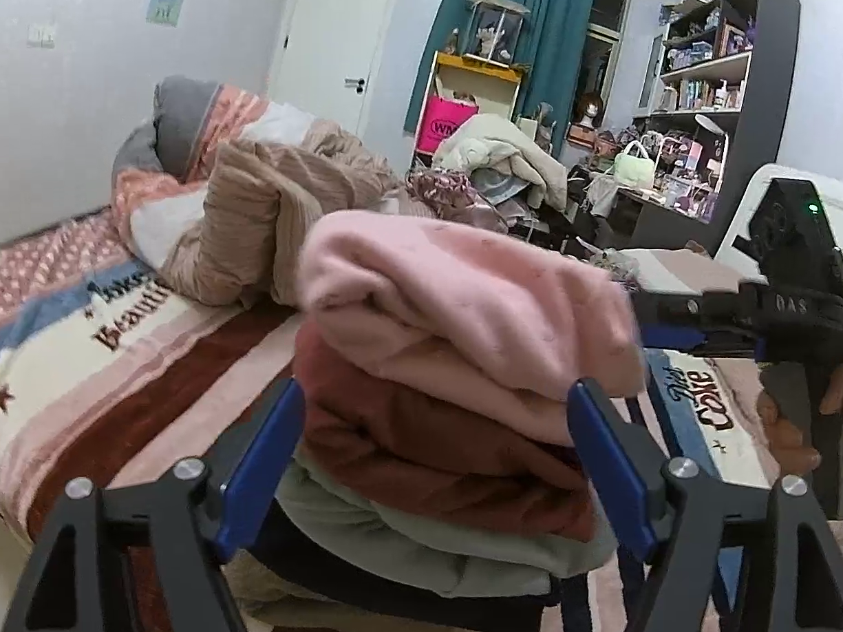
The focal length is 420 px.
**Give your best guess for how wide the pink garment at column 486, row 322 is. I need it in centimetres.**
Around 7.1 cm, I'd say.

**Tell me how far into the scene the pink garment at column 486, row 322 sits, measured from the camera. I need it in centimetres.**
I'd estimate 15.3 cm.

